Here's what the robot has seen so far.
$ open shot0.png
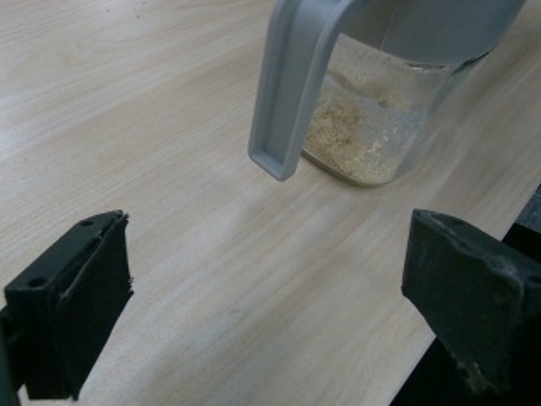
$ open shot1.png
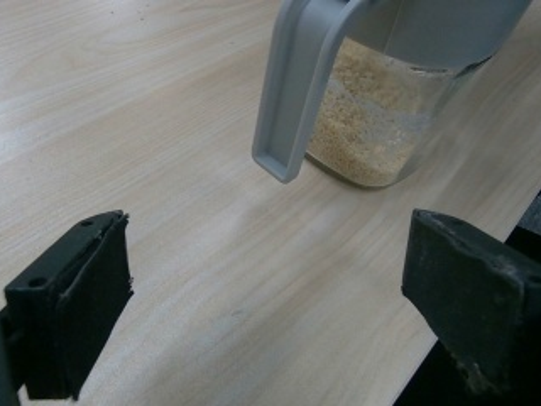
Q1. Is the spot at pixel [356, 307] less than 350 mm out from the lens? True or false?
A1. True.

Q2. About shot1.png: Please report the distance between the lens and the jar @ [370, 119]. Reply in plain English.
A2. Around 157 mm.

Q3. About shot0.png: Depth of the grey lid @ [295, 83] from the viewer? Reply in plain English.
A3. Its depth is about 125 mm.

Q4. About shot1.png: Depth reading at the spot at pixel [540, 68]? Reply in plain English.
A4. Estimated at 283 mm.

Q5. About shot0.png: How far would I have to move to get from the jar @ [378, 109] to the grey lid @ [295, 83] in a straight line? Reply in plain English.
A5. Best guess: 44 mm.

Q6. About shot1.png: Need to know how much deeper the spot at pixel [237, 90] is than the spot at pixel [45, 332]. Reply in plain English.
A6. 167 mm farther.

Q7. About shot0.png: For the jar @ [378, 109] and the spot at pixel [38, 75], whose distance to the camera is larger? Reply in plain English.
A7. It's the spot at pixel [38, 75].

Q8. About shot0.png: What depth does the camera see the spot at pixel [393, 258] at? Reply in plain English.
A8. 164 mm.

